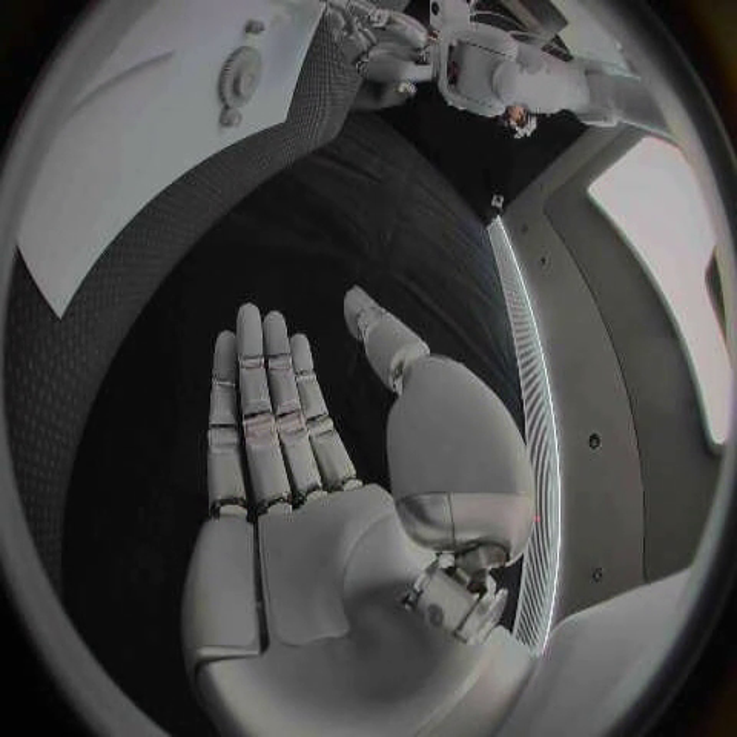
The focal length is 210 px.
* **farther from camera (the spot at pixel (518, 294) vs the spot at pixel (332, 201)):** spot at pixel (518, 294)
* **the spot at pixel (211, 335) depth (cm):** 19
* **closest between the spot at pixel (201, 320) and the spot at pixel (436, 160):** spot at pixel (201, 320)
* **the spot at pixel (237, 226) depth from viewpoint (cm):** 24
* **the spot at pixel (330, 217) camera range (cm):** 39
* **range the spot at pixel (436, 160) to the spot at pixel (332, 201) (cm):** 110
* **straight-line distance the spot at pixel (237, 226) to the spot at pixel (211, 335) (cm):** 14
